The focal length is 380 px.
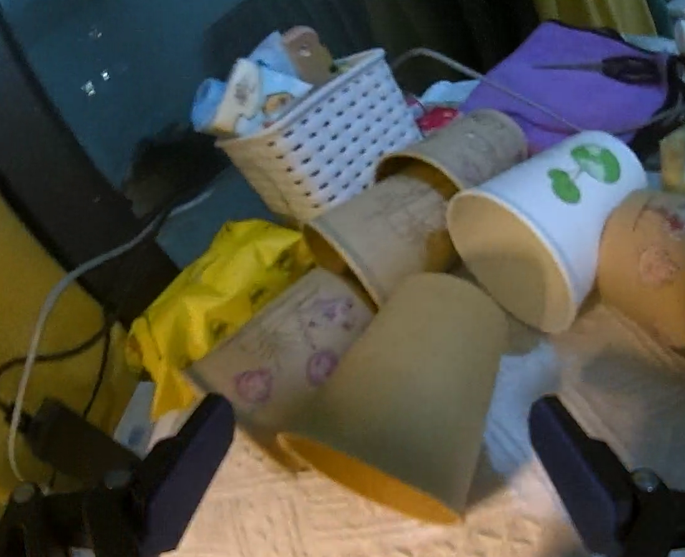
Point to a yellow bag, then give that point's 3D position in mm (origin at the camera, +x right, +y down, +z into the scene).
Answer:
(220, 285), at (-68, 3, 206)

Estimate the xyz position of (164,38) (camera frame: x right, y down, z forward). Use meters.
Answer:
(-0.184, -0.241, 0.297)

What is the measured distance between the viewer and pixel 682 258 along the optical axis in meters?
0.085

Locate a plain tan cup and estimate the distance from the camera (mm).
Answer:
(414,392), 107 mm

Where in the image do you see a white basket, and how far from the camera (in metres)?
[333,141], 0.203 metres

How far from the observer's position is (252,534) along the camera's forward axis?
0.500ft

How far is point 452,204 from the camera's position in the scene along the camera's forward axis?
0.503 ft

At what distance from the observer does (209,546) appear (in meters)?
0.156

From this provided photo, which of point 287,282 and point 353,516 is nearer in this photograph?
point 353,516

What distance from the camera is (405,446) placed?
0.094 meters

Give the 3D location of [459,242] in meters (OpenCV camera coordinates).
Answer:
(0.053, -0.017, 0.169)

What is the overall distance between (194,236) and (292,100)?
143 mm

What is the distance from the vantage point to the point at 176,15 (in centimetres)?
30.1

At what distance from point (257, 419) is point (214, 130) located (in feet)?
0.529

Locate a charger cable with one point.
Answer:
[39, 327]

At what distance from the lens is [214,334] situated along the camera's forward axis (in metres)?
0.199

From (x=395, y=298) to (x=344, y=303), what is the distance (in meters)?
0.029

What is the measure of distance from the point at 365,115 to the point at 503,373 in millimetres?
159

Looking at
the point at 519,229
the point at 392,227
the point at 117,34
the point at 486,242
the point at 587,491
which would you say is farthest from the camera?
the point at 117,34

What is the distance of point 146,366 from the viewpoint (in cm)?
20.8

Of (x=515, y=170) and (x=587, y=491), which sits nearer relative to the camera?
(x=587, y=491)
